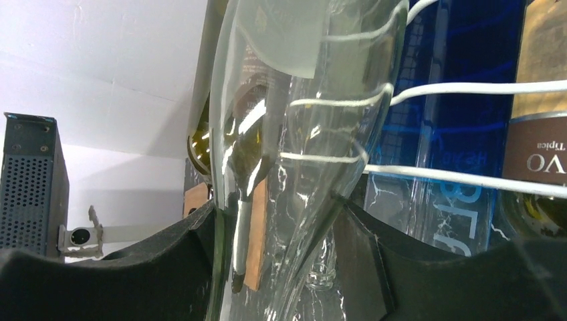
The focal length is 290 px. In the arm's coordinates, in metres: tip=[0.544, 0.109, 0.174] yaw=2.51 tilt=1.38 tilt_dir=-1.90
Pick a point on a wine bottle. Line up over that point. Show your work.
Wine bottle: pixel (534, 213)
Going straight down, the gripper lands at: (439, 221)
Offset right in the picture: about 0.077 m
Offset up in the picture: about -0.011 m (as if seen from straight overhead; perspective puts the point's pixel above the landing spot)
Picture right, in the arm's axes = (cos(yaw), sin(yaw)) = (cos(2.51), sin(2.51)) = (-0.807, 0.590)
Picture up, in the arm's axes = (-sin(yaw), cos(yaw)) = (-0.590, -0.807)
Move = offset right * picture right + offset up * picture up = 0.077 * (-0.807, 0.590) + (-0.011) * (-0.590, -0.807) = (-0.056, 0.054) m
Target = tip + move = (0.544, 0.109) + (-0.056, 0.054) = (0.488, 0.163) m
Distance to move = sqrt((-0.056)^2 + 0.054^2) = 0.078 m
Lined up already (within 0.02 m)? 0.078 >= 0.02, so no
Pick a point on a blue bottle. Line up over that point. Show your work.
Blue bottle: pixel (443, 130)
Going straight down, the gripper lands at: (439, 221)
Offset right in the picture: about 0.023 m
Offset up in the picture: about 0.067 m
Picture right, in the arm's axes = (cos(yaw), sin(yaw)) = (cos(2.51), sin(2.51)) = (-0.807, 0.590)
Picture up, in the arm's axes = (-sin(yaw), cos(yaw)) = (-0.590, -0.807)
Move = offset right * picture right + offset up * picture up = 0.023 * (-0.807, 0.590) + 0.067 * (-0.590, -0.807) = (-0.058, -0.040) m
Target = tip + move = (0.544, 0.109) + (-0.058, -0.040) = (0.486, 0.069) m
Distance to move = sqrt((-0.058)^2 + (-0.040)^2) = 0.070 m
Lined up already (within 0.02 m)? 0.070 >= 0.02, so no
